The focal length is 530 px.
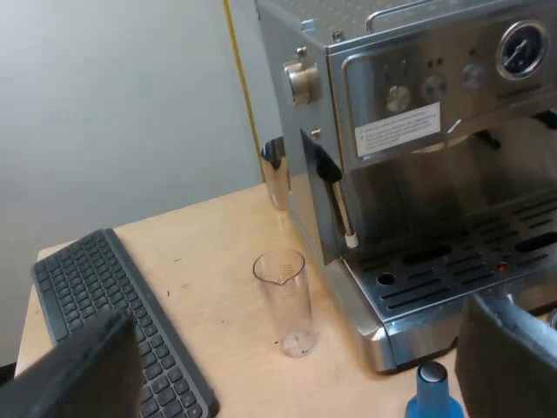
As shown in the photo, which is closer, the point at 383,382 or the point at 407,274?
the point at 383,382

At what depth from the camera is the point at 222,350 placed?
59.2cm

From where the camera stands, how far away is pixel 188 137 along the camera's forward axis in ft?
4.048

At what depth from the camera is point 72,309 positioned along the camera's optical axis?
679mm

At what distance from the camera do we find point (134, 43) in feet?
3.620

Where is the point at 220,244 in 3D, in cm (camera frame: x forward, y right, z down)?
(76.4, -9.4, 3.2)

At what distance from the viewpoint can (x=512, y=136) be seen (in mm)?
586

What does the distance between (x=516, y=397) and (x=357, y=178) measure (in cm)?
47.2

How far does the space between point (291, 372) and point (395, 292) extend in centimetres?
13.6

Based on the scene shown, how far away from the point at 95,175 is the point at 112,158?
0.057m

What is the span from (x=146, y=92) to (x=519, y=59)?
2.974ft

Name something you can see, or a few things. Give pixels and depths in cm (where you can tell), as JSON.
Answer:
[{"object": "measuring glass", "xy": [283, 300]}, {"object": "espresso machine", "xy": [418, 174], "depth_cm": 57.6}, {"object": "blue tamper", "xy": [431, 392], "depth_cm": 43.0}]

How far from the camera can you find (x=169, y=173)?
1266mm

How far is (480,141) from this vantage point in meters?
0.578

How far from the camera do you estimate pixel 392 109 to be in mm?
398

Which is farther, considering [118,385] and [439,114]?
[439,114]

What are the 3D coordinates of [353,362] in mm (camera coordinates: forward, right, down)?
(546, 70, 145)
